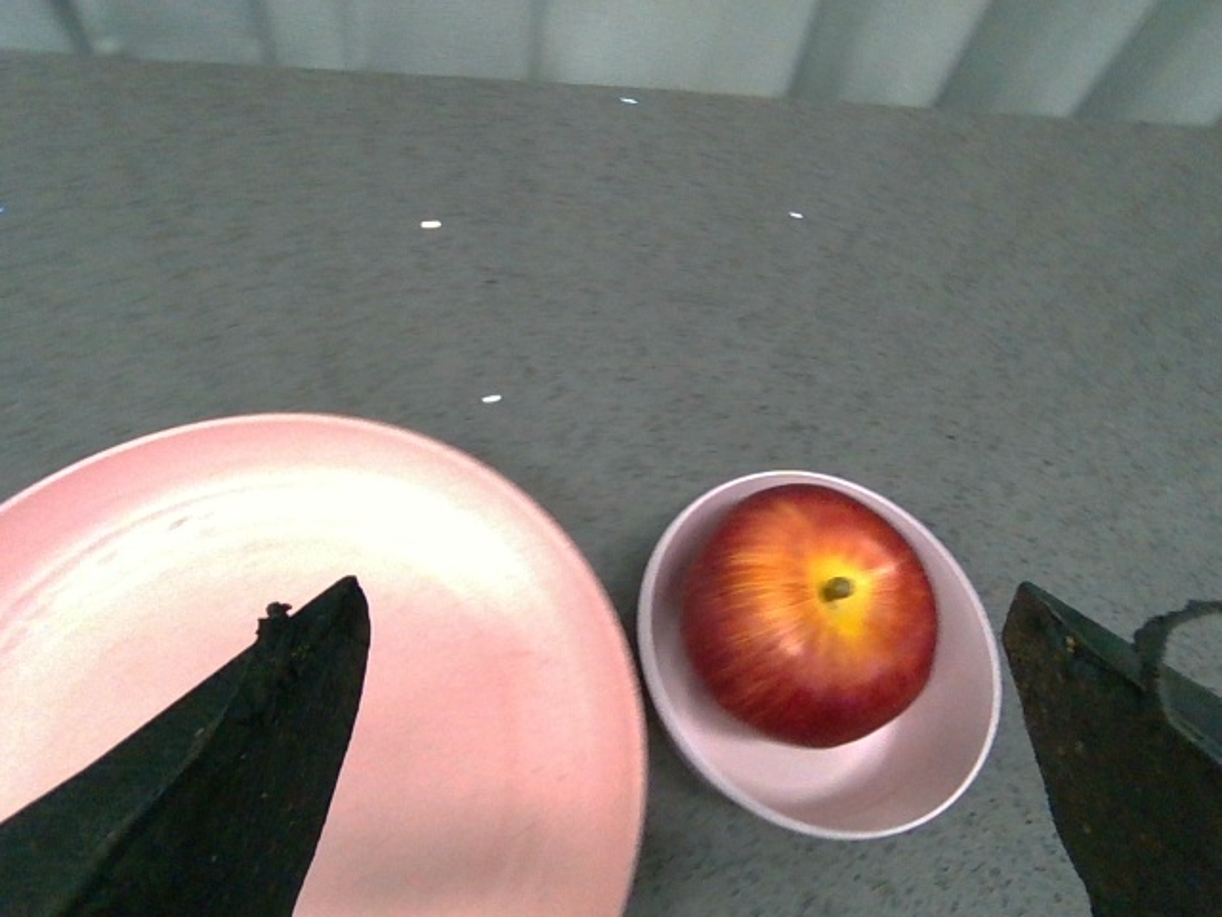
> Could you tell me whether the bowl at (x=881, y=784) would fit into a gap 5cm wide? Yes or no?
No
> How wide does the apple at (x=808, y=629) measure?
7.3cm
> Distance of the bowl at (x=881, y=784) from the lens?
24.2cm
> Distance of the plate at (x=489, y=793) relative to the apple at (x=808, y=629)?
11.1cm
